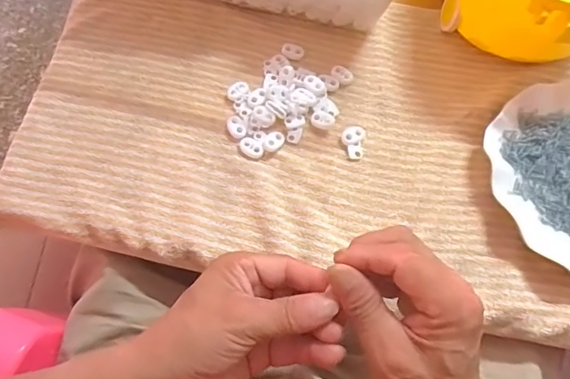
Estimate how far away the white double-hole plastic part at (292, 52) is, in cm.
44.5
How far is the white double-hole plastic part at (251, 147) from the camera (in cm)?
40.3
